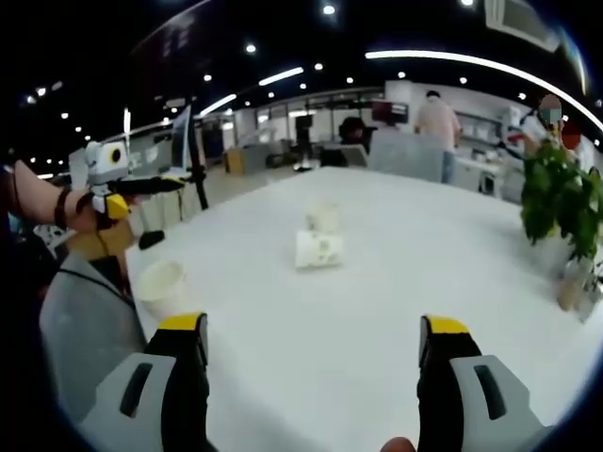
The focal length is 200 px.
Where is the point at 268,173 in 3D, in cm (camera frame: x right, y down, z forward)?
(-103.7, -135.7, 470.0)

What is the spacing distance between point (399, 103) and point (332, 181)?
254.8 cm

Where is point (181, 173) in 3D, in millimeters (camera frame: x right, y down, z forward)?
(-456, -194, 575)

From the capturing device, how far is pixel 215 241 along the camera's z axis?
463 millimetres

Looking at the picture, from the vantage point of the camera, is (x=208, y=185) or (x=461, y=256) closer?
(x=461, y=256)

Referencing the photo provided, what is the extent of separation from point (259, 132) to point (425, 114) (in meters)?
4.456

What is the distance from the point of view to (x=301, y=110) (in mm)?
5131

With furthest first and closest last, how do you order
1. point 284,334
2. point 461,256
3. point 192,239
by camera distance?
point 192,239 → point 461,256 → point 284,334

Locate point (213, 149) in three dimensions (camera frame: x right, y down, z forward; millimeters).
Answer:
(-2894, -2362, 5071)

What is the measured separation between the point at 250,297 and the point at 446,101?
17.455 feet

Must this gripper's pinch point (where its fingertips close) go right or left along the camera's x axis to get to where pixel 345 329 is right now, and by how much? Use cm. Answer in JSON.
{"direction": "right", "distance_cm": 3.3}

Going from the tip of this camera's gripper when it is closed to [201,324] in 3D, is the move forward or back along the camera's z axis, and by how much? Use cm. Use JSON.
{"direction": "back", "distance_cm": 4.5}

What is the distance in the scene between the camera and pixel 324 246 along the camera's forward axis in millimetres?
336

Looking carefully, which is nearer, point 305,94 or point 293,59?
point 293,59

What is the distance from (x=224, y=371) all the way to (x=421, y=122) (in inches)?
104.60

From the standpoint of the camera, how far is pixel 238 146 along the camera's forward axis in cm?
501.4

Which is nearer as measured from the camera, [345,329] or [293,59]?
[345,329]

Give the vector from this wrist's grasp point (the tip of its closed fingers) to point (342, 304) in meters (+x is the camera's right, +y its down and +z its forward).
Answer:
(0.034, 0.055, 0.147)

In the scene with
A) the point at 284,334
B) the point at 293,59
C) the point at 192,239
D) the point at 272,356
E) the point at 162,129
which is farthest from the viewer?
the point at 162,129

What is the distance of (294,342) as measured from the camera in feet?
0.724

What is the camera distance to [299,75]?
4247 millimetres

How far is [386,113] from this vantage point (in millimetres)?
2501

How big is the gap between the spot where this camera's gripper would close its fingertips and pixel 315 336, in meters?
0.129

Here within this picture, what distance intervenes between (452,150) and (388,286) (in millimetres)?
2347

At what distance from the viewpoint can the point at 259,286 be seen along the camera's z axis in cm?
31.7

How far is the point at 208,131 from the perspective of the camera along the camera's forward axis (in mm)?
4838

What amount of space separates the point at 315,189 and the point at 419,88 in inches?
194.02
